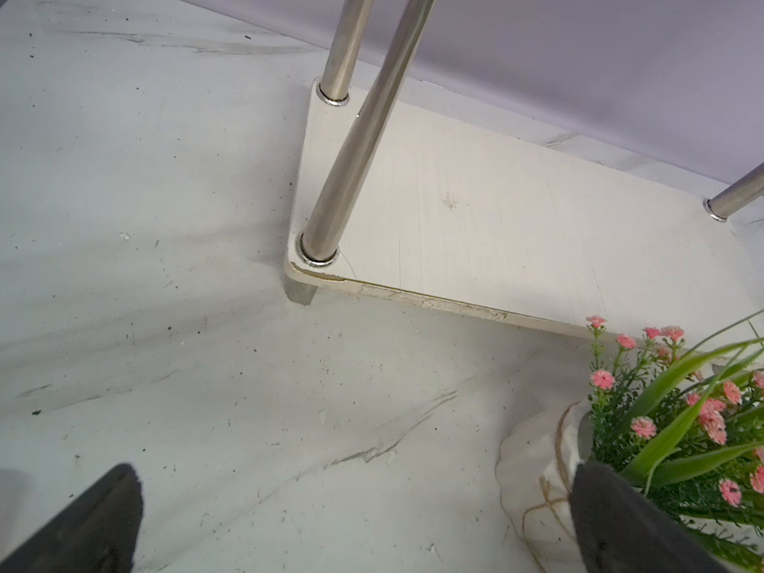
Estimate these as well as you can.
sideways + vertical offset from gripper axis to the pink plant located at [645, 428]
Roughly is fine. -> Go 0.14 meters right and 0.09 meters down.
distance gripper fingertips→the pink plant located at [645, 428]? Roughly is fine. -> 0.19 meters from the fingertips.
